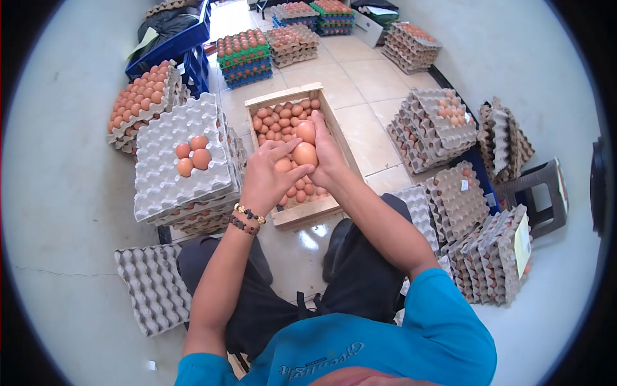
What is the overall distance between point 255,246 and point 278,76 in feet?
3.225

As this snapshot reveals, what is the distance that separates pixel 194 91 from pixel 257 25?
125.3cm

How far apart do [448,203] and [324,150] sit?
0.675 metres

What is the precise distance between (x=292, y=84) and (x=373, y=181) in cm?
72.9

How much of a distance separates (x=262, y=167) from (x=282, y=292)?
2.142ft

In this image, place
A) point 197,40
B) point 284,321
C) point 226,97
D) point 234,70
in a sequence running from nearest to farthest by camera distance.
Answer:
point 284,321
point 197,40
point 234,70
point 226,97

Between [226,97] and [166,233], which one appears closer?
[166,233]

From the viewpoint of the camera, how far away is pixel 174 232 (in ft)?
2.619

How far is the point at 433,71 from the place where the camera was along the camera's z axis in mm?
1161

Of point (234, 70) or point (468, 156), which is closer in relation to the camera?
point (468, 156)

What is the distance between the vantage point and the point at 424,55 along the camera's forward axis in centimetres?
101.2

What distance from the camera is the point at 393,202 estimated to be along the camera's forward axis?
1.371 feet

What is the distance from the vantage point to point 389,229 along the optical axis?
30.4 cm

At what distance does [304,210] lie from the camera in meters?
0.624

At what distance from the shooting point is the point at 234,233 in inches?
10.63

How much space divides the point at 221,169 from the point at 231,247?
0.215 m

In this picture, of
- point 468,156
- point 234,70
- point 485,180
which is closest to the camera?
point 485,180

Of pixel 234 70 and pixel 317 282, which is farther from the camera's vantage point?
pixel 234 70

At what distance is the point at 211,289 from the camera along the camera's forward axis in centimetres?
24.9

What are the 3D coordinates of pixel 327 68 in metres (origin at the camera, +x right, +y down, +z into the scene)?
(0.151, -0.782, 1.134)

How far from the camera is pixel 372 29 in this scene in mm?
1116

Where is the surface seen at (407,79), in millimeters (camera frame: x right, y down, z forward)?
(763, -791, 1159)

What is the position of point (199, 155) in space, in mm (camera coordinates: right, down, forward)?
(-237, -72, 397)
